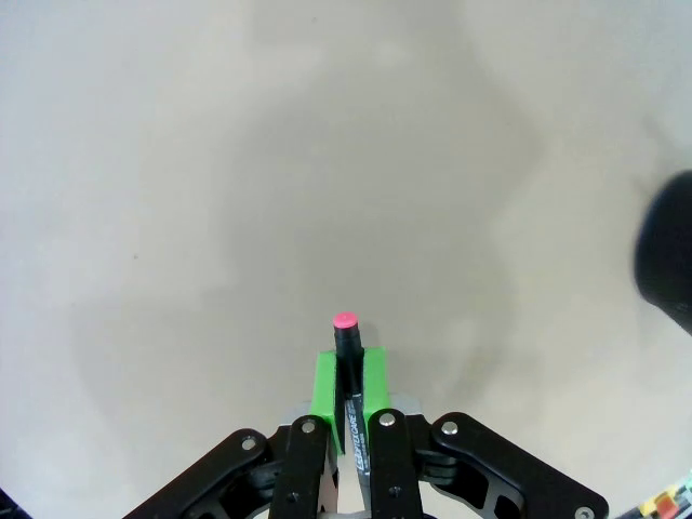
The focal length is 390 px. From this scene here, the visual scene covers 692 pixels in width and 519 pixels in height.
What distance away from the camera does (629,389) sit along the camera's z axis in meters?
0.209

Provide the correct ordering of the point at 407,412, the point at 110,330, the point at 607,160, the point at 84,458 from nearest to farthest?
the point at 407,412, the point at 607,160, the point at 110,330, the point at 84,458

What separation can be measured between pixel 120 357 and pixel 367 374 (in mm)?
146

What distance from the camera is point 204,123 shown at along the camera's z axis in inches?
5.60

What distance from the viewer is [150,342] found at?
0.611 feet

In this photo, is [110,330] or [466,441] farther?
[110,330]

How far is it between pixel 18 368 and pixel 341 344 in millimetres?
235

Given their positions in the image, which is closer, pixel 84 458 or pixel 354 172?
pixel 354 172

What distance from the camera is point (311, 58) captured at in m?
0.132

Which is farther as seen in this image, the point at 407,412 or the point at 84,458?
the point at 84,458

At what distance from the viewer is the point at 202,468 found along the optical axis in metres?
0.091

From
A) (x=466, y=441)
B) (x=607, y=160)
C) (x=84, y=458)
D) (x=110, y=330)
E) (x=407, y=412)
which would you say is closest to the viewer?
(x=466, y=441)

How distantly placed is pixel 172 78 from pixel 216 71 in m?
0.019

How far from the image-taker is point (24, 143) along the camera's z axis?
14.0cm

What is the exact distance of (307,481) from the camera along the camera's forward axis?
0.086 metres

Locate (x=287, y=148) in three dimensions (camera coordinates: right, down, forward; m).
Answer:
(-0.023, -0.047, 0.147)

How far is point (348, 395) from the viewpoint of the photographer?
0.149 meters

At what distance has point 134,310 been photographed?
7.02 inches

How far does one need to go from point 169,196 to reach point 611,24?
0.686 feet

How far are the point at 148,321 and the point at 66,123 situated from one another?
10.6 cm

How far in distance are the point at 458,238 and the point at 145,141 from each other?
0.140 meters

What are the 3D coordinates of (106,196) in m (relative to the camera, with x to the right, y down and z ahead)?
(-0.109, -0.033, 0.153)

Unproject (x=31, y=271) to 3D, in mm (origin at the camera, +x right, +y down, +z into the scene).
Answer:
(-175, 2, 169)
